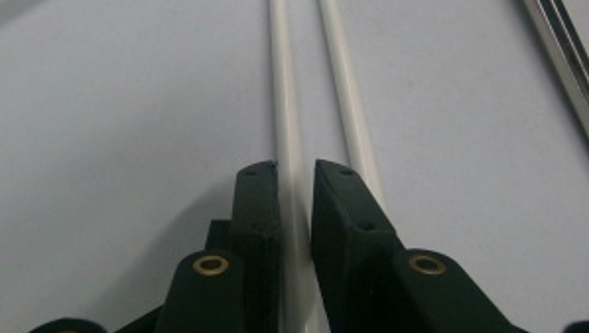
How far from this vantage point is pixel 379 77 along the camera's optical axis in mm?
143

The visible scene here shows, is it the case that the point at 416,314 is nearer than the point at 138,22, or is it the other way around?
the point at 416,314

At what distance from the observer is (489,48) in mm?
156

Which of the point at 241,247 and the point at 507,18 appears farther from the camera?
the point at 507,18

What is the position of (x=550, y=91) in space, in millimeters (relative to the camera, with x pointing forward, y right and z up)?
(153, 86, 25)

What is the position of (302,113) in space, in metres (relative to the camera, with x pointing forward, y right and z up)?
(0.133, 0.002, 0.016)

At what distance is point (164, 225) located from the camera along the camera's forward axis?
112 mm

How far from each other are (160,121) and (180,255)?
40 mm

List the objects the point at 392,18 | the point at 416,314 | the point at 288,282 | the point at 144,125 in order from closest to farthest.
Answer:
the point at 416,314, the point at 288,282, the point at 144,125, the point at 392,18

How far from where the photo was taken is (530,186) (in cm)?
13.6

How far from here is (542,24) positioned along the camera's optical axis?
0.162 metres

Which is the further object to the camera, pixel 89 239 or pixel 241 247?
pixel 89 239

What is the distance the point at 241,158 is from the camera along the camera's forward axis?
12.3 cm

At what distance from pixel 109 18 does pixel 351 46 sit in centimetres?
8.1

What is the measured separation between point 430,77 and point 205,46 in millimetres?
75

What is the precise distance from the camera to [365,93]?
140 mm

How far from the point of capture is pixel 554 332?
119mm

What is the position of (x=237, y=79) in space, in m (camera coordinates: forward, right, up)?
(0.134, -0.018, 0.027)

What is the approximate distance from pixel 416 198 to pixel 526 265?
0.115 ft

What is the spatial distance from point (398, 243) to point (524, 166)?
82 mm

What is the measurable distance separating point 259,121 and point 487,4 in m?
0.100

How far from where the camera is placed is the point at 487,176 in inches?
5.32

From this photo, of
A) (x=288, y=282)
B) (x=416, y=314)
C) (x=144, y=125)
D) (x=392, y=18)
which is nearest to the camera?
(x=416, y=314)
